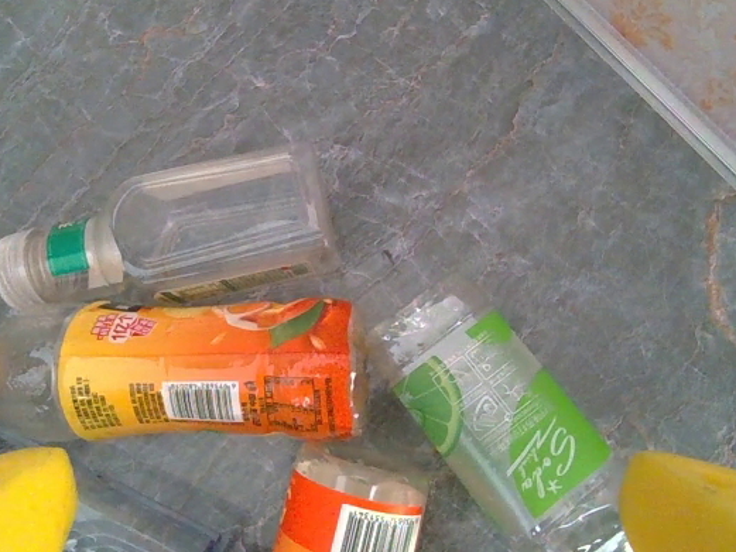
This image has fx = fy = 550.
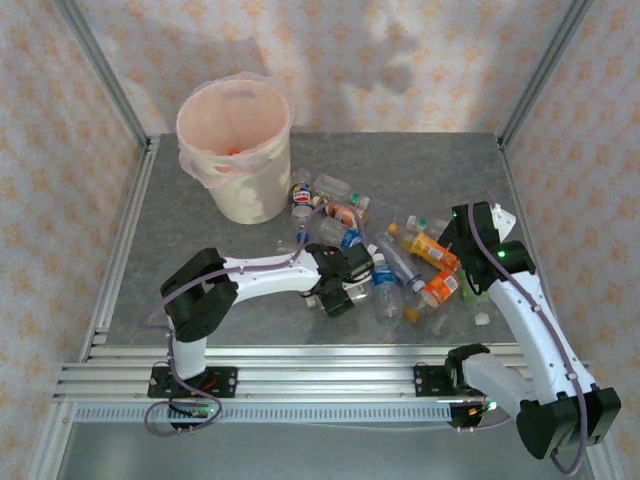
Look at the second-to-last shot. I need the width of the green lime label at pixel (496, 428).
The width of the green lime label at pixel (496, 428) is 2.9 inches.

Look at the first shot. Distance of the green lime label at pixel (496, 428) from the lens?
The green lime label at pixel (496, 428) is at a depth of 8.4 inches.

